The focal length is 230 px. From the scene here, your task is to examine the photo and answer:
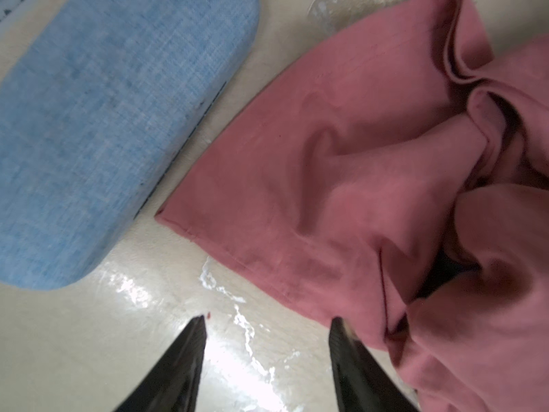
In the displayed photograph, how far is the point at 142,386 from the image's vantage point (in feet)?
0.202

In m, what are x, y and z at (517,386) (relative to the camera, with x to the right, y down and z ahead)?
(0.095, 0.066, 0.095)

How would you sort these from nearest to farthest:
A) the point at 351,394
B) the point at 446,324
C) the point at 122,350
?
the point at 351,394, the point at 446,324, the point at 122,350

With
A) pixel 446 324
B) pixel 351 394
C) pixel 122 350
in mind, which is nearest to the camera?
pixel 351 394

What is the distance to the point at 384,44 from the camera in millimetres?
141

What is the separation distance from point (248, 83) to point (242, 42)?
0.030 metres

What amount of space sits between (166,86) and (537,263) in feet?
0.484

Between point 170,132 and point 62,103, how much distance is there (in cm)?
3.8

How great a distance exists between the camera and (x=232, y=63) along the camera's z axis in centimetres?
10.4

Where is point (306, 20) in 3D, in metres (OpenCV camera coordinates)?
(0.019, -0.104, 0.136)

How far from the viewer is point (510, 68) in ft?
0.445

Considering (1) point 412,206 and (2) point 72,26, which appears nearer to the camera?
(2) point 72,26

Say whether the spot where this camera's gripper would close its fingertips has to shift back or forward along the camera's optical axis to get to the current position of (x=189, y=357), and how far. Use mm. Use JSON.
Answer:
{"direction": "back", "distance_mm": 20}

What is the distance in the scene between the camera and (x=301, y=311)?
5.71 inches

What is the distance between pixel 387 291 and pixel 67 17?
20.3 cm

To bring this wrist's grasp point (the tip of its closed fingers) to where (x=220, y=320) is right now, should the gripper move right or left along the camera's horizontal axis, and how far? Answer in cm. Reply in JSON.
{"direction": "left", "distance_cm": 2.9}

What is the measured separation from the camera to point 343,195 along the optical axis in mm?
125

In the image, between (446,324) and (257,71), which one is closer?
(446,324)

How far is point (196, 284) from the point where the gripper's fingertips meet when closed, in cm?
5.8

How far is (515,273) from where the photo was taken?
8.6 centimetres

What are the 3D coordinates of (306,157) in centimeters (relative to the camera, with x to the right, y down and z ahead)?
(1.9, -2.7, 13.9)

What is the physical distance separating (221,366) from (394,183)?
0.143m

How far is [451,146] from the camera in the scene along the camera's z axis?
0.446 ft

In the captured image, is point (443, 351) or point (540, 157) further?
point (540, 157)

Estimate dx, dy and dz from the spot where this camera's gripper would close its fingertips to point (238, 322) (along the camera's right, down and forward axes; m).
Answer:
(-0.019, 0.019, 0.048)

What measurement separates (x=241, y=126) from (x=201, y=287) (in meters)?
0.090

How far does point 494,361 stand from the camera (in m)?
0.094
